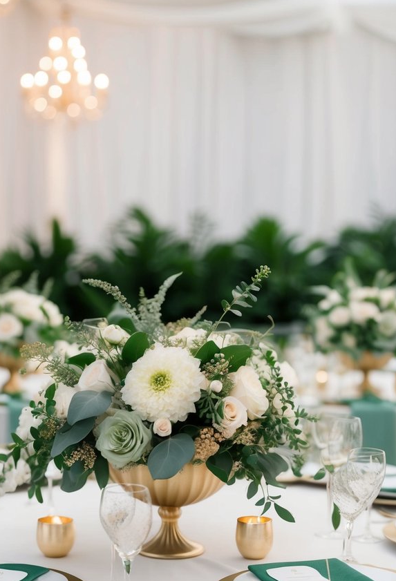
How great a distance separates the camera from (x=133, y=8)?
9993mm

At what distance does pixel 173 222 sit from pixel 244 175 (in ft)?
3.43

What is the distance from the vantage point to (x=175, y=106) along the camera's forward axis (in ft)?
35.2

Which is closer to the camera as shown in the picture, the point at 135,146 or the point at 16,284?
the point at 16,284

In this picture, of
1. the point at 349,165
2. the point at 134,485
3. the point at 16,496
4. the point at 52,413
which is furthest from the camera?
the point at 349,165

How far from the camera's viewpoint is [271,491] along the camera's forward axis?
225 cm

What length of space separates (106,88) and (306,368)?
495 cm

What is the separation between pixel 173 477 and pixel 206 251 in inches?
192

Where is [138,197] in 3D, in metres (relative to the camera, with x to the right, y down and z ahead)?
(-0.72, -1.12, 10.66)

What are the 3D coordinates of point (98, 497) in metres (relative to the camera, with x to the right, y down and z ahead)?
(-0.25, 0.52, 2.21)

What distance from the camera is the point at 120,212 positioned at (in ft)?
34.4

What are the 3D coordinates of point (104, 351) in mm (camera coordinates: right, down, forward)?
(-180, 118, 1681)

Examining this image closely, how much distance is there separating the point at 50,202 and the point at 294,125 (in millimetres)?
3054

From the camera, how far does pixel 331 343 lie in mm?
3647

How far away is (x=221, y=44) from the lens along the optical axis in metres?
10.7

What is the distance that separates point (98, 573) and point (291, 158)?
9460mm

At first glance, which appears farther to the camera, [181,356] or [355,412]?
[355,412]

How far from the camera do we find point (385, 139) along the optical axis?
10536 millimetres

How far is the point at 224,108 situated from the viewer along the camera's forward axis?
10.8 meters

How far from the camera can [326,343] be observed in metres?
3.67

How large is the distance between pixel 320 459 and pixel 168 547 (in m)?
0.44

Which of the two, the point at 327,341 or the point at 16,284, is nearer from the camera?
the point at 327,341

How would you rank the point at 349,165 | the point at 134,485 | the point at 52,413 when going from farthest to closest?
1. the point at 349,165
2. the point at 52,413
3. the point at 134,485
